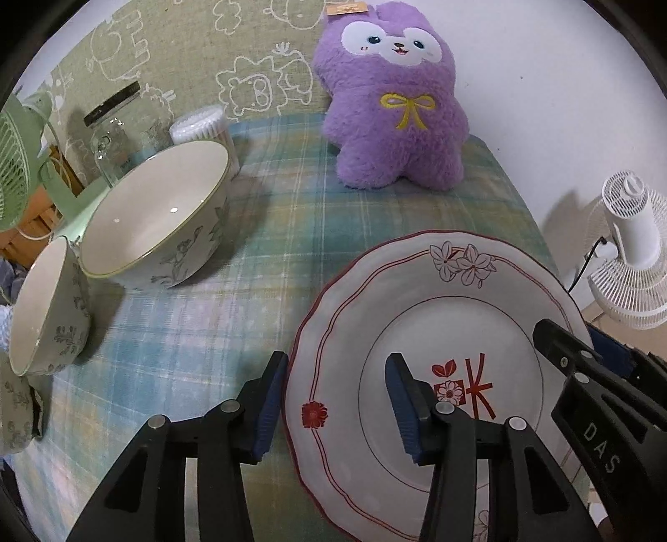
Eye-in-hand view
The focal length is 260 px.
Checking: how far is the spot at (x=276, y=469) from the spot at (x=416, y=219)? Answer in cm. 19.5
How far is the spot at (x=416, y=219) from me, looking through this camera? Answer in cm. 18.9
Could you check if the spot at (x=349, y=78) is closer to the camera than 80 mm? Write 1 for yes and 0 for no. 0
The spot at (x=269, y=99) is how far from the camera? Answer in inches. 10.0
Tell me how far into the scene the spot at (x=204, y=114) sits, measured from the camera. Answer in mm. 171
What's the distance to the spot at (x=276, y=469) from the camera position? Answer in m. 0.110
